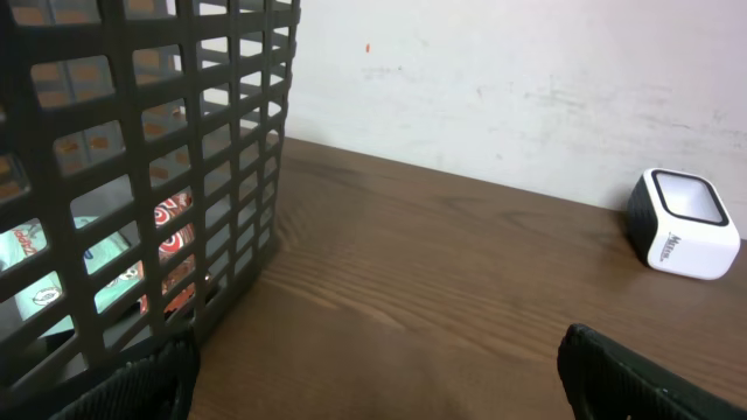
Q: which vertical way in the frame should the gripper move to line up with the grey basket at (x=180, y=97)?
A: up
Q: gripper right or left of the mint-green packet at (x=21, y=240)?
A: right
Q: Along the image's horizontal axis, which side of the grey basket at (x=180, y=97) do the jaws fall on?
A: right
Q: Taking the grey basket at (x=180, y=97) as the reference, is the mint-green packet at (x=21, y=240) closer or farther from the camera's point of view?
A: farther
Q: In the displayed image, does the mint-green packet at (x=21, y=240) lie down or up relative to the grey basket at (x=180, y=97)?
A: down
